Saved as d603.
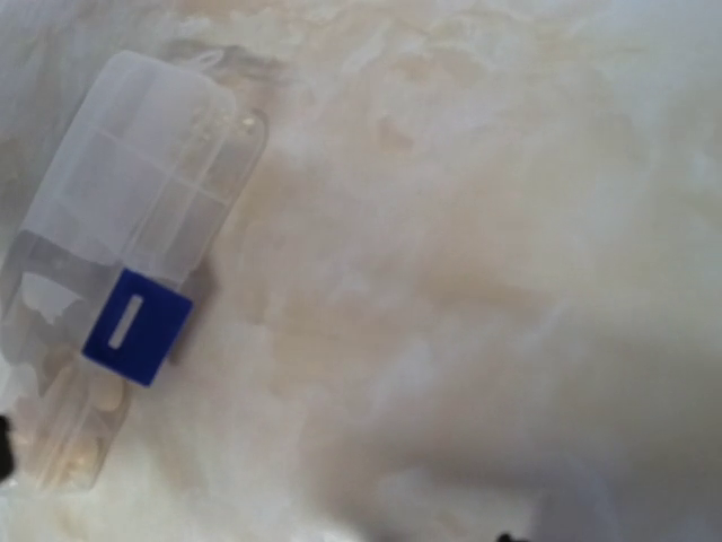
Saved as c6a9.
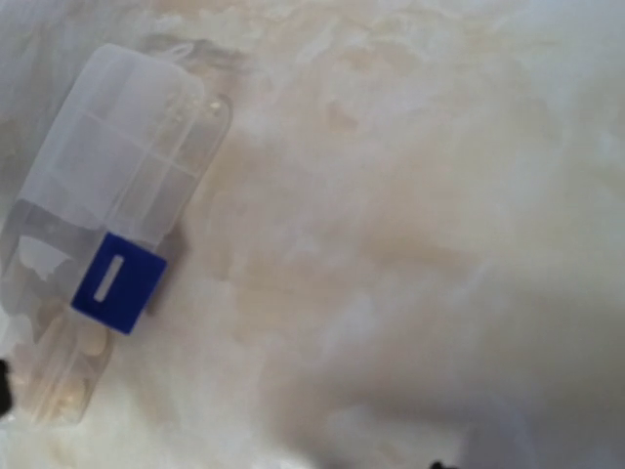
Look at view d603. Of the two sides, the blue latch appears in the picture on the left.
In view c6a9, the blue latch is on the left.
